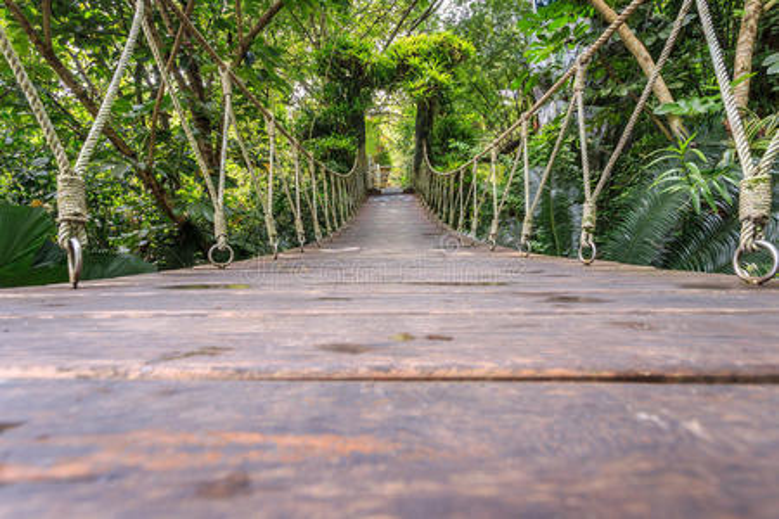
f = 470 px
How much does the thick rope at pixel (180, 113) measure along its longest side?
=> Looks like 69 centimeters.
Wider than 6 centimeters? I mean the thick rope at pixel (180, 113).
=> no
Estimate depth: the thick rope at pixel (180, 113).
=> Somewhere near 165 centimeters.
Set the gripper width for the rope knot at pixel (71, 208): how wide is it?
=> I'd estimate 7 centimeters.
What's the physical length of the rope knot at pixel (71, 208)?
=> Around 16 centimeters long.
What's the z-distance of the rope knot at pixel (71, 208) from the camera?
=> Somewhere near 110 centimeters.
